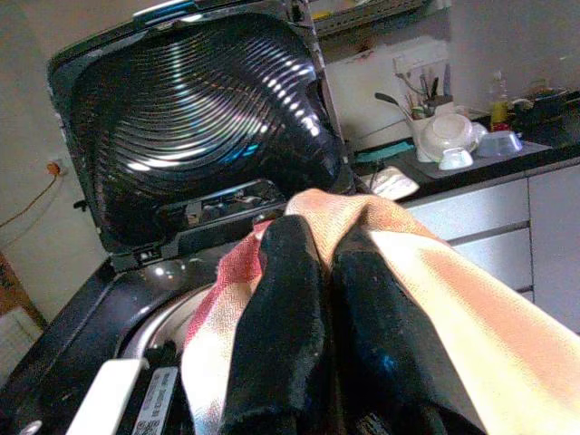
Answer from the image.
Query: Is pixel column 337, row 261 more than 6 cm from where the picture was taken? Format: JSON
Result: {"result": true}
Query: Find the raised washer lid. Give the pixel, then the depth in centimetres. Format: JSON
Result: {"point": [199, 110], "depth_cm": 60.2}
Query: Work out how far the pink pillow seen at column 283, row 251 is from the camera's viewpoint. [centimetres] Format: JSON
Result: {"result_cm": null}
